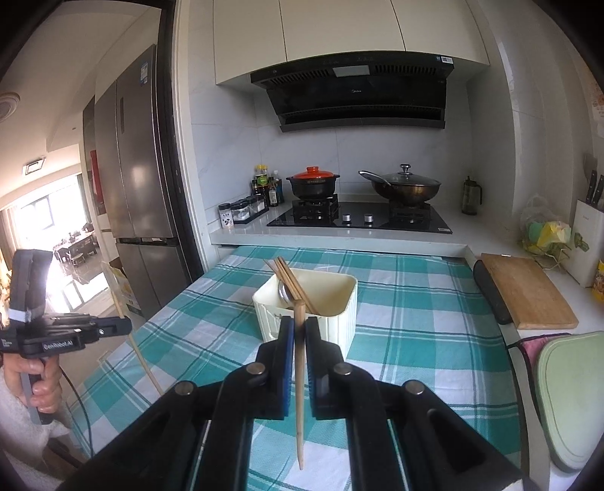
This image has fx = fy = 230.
<question>Could you estimate how far the surface at column 209, row 87 is from the camera?</question>
<answer>Approximately 0.809 m</answer>
<question>Estimate the distance from the camera to the surface at column 358, row 343.</question>
<answer>Approximately 0.424 m</answer>
<question>Tell me the distance from the viewpoint to the surface at column 260, row 200.</question>
<answer>Approximately 1.202 m</answer>
<question>What's the z-distance of the surface at column 473, row 221 from the camera?</question>
<answer>Approximately 0.827 m</answer>
<question>i need the depth for the surface at column 346, row 240</question>
<answer>Approximately 0.785 m</answer>
<question>I want to know how far the surface at column 410, row 267 is from the surface at column 358, row 343.</question>
<answer>Approximately 0.348 m</answer>
<question>What's the as-the-crow-flies distance from the surface at column 473, row 221 to the surface at column 209, row 87?</question>
<answer>Approximately 1.379 m</answer>
